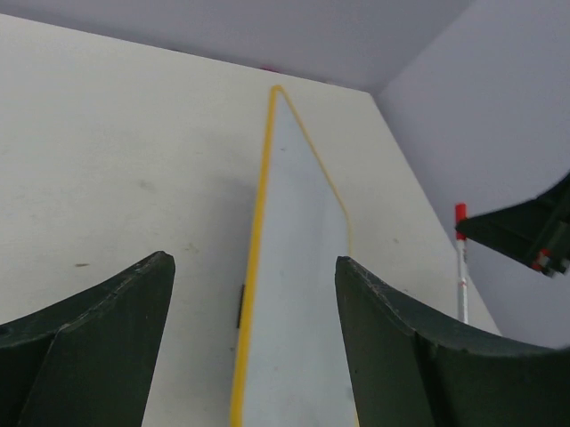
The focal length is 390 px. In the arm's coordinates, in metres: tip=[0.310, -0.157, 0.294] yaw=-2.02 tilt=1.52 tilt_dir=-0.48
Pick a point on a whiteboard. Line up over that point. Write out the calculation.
Whiteboard: pixel (291, 382)
Where the gripper would land: (93, 391)
Gap right in the image ≈ 0.120 m
Gap up in the image ≈ -0.002 m
Image right, in the arm's axes = (cos(yaw), sin(yaw)) = (cos(-2.02), sin(-2.02)) = (-0.434, -0.901)
Image up, in the arm's axes = (-sin(yaw), cos(yaw)) = (0.901, -0.434)
Move = gap right × image right + gap up × image up = 0.120 × (-0.434, -0.901) + (-0.002) × (0.901, -0.434) = (-0.054, -0.107) m
Goal = tip + move = (0.310, -0.157) + (-0.054, -0.107) = (0.256, -0.264) m
Length of the move = √((-0.054)² + (-0.107)²) = 0.120 m
Lined up before the move (within 0.02 m)? 0.120 ≥ 0.02, so no
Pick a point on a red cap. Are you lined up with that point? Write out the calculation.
Red cap: pixel (460, 205)
Where the gripper would land: (93, 391)
Gap right in the image ≈ 0.290 m
Gap up in the image ≈ 0.188 m
Image right, in the arm's axes = (cos(yaw), sin(yaw)) = (cos(-2.02), sin(-2.02)) = (-0.434, -0.901)
Image up, in the arm's axes = (-sin(yaw), cos(yaw)) = (0.901, -0.434)
Move = gap right × image right + gap up × image up = 0.290 × (-0.434, -0.901) + 0.188 × (0.901, -0.434) = (0.044, -0.343) m
Goal = tip + move = (0.310, -0.157) + (0.044, -0.343) = (0.354, -0.500) m
Length of the move = √(0.044² + (-0.343)²) = 0.346 m
Lined up (within 0.02 m)? 0.346 ≥ 0.02, so no
